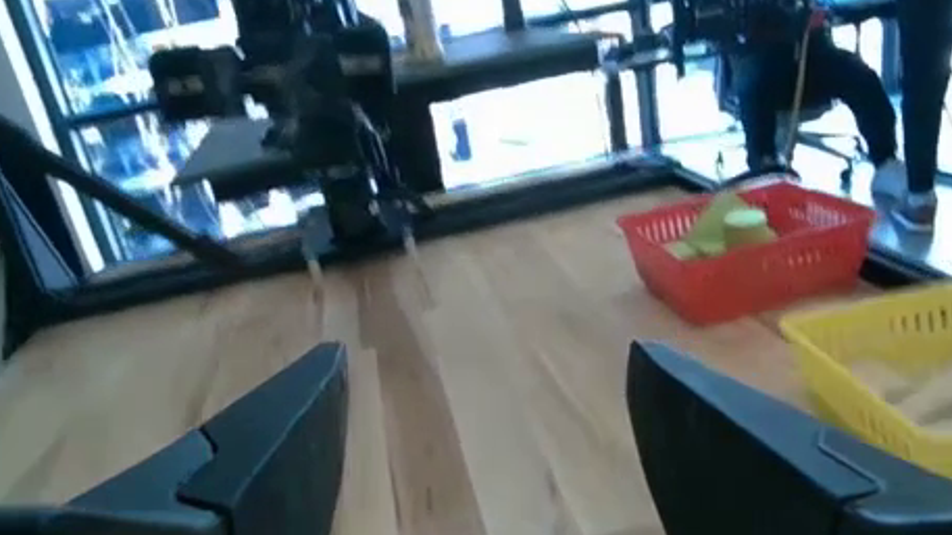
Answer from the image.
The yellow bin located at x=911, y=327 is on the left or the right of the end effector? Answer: right
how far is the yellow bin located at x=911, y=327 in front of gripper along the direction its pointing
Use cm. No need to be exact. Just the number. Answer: 23
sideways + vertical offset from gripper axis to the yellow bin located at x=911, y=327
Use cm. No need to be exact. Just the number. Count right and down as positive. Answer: [25, 11]
